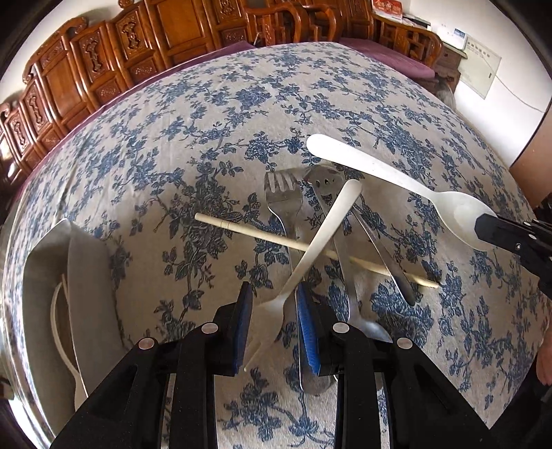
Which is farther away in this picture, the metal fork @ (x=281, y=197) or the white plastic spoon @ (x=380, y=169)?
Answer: The metal fork.
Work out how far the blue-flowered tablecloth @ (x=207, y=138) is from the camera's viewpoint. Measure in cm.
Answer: 21.3 centimetres.
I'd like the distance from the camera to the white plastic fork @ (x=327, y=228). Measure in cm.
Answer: 13.7 centimetres.
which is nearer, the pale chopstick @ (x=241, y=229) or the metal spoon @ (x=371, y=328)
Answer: The metal spoon.
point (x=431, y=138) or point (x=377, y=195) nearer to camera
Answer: Point (x=377, y=195).
